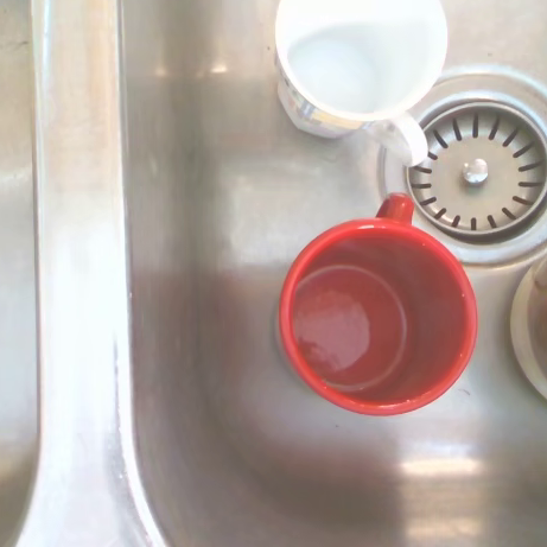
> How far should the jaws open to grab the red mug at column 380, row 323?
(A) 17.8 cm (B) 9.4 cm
B
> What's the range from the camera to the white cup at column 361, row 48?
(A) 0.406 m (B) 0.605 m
A
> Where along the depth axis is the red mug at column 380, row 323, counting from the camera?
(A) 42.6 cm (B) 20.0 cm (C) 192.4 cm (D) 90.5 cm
A
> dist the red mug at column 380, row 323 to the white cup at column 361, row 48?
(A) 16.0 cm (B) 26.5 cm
A
